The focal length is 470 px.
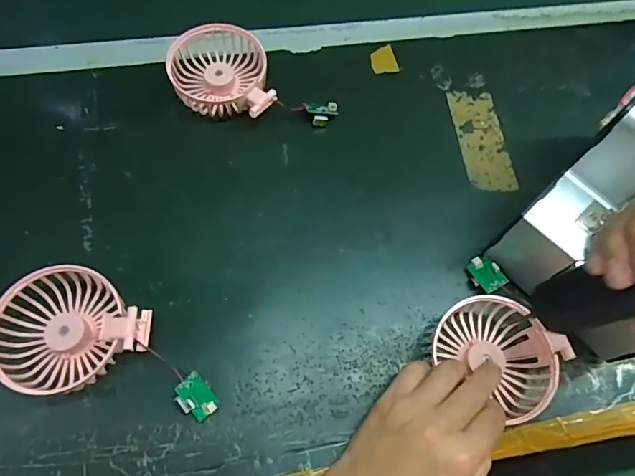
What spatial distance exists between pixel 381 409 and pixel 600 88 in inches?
15.46

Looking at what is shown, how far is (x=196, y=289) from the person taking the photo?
37.4 centimetres

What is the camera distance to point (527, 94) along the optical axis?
462 mm

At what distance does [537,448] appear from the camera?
1.113 ft

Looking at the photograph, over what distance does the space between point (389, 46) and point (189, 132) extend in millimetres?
221

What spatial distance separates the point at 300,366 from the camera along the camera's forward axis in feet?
1.166

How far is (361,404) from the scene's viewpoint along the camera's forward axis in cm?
34.7

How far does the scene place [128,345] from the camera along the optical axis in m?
0.323

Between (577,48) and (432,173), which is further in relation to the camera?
(577,48)

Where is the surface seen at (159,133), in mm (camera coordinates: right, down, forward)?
(-146, -96, 431)

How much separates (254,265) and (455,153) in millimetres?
213

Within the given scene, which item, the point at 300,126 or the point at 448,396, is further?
the point at 300,126

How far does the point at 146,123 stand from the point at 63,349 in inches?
8.33

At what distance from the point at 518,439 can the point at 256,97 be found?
34.7cm

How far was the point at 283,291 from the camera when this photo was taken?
0.379 meters

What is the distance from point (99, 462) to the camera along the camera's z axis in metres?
0.321

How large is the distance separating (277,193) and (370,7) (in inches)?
17.92

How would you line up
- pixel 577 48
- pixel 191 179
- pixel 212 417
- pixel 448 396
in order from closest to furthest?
pixel 448 396, pixel 212 417, pixel 191 179, pixel 577 48

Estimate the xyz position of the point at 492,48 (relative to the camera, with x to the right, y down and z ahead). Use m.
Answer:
(0.181, -0.197, 0.483)

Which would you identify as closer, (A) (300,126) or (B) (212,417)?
(B) (212,417)

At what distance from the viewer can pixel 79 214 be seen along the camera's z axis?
393mm

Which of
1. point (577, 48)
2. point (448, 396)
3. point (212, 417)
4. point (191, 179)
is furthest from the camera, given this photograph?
point (577, 48)

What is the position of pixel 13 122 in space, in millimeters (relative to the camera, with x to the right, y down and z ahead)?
(-273, -104, 419)
